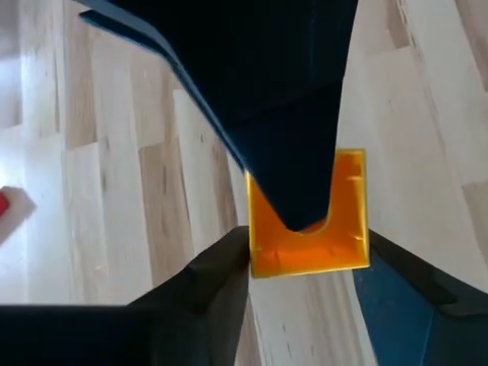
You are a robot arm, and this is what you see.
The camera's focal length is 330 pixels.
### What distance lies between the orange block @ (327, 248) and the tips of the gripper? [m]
About 0.022m from the orange block @ (327, 248).

